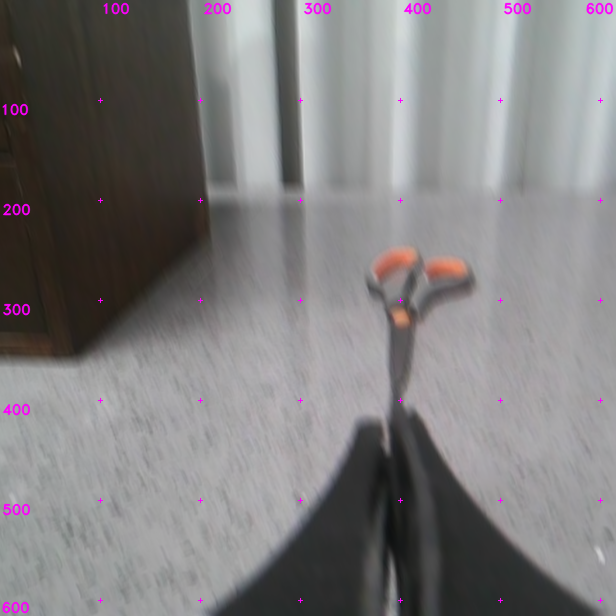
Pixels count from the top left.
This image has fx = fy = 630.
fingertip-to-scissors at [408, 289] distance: 13.3 inches
